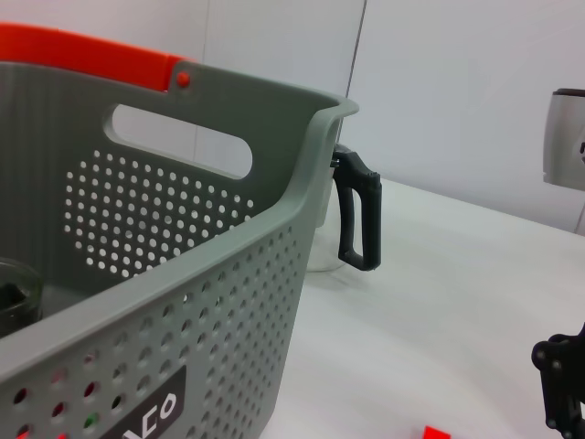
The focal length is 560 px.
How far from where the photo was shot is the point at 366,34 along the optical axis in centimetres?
85.6

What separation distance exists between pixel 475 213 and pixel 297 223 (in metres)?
0.600

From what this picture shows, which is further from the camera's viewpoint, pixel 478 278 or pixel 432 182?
pixel 432 182

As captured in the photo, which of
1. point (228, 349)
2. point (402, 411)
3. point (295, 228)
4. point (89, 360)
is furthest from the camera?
point (402, 411)

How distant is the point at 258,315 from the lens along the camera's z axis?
24.5cm

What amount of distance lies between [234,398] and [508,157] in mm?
700

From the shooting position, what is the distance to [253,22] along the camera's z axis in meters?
0.641

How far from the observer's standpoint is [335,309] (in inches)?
18.79

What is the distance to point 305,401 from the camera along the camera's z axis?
361mm

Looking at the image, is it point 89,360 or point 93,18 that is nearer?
point 89,360

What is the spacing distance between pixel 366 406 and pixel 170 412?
20.5 cm

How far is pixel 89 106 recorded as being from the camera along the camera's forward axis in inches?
14.88

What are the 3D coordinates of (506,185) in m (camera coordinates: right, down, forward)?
(0.330, -0.053, 0.839)

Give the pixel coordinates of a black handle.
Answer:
(358,219)

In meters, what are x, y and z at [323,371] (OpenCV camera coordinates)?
(0.026, 0.107, 0.393)

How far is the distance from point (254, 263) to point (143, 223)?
186 millimetres

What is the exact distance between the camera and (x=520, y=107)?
2.630 feet

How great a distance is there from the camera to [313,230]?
289 millimetres
